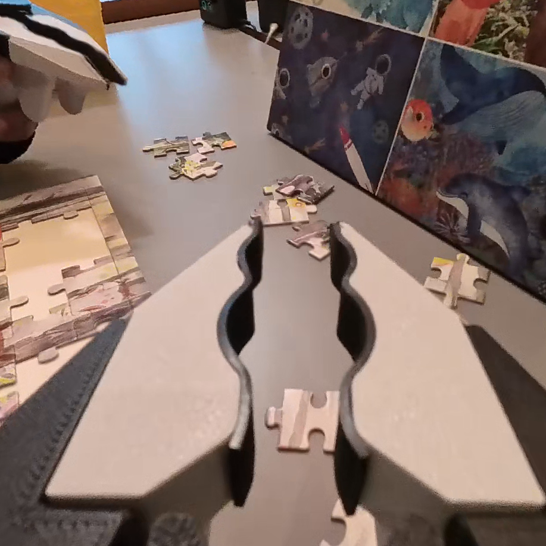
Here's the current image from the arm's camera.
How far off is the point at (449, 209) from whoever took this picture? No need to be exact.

~0.30 m

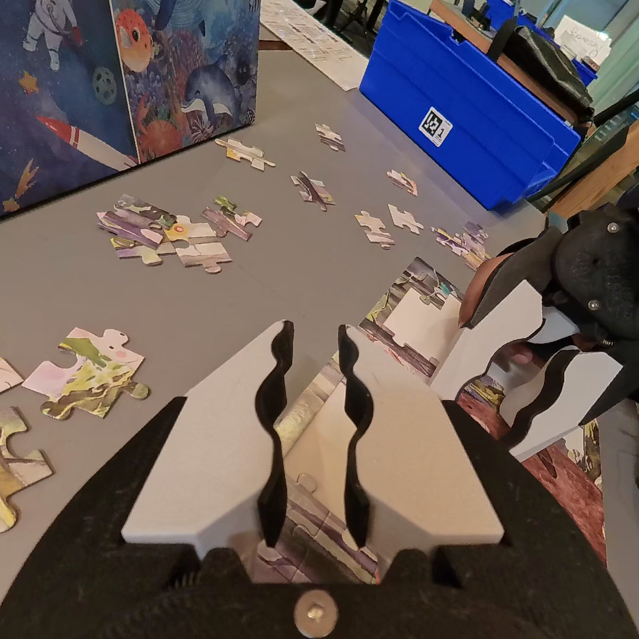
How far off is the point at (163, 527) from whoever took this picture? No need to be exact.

~0.06 m

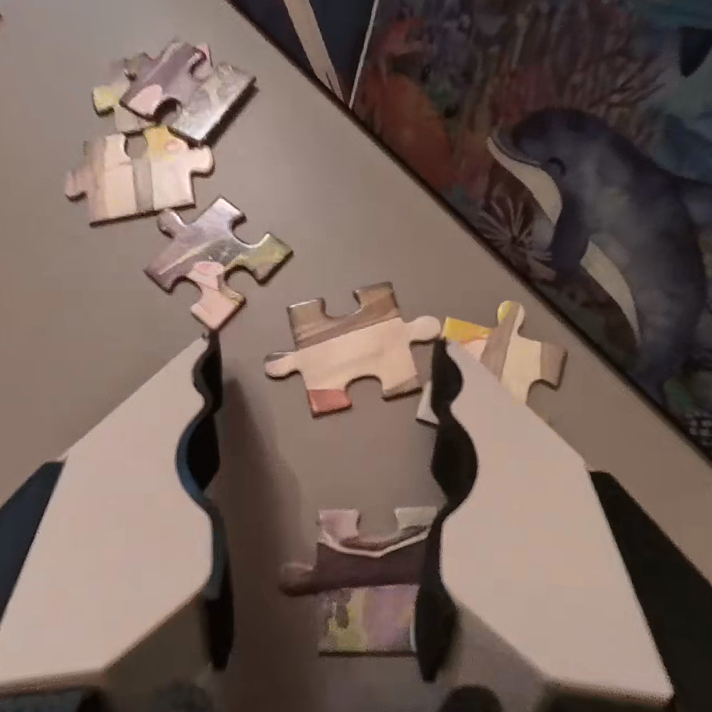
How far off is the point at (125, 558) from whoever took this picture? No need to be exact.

~0.07 m

